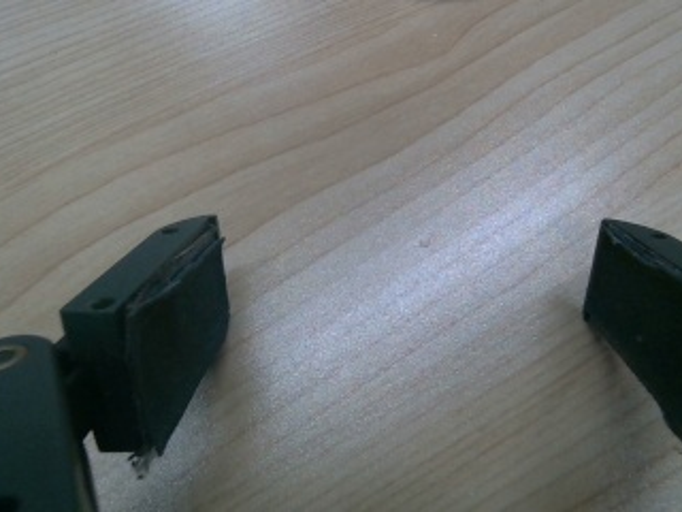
Question: Estimate how far from the lens the tabletop at (352,129) is. (in inches) Just the number.
Answer: 4.9

Question: The tabletop at (352,129) and the surface at (192,421): distance, in inches? Just the number.
Answer: 3.2

Question: How far does the camera sit from the surface at (312,65), in inches? Just the number.
Answer: 5.3

Question: What is the distance between the camera and the surface at (337,291), in inches? Just the number.
Answer: 4.2

Question: Estimate the distance that separates the surface at (337,291) and the surface at (214,406). (in inches) Just the number.
Answer: 1.4

Question: Depth reading at the surface at (192,421), in inches? Just the number.
Answer: 3.8

Question: For this image, determine the depth of the surface at (648,75). (in inches) Just the number.
Answer: 5.0

Question: distance camera the surface at (248,165)
(in inches) Just the number.
Answer: 4.8

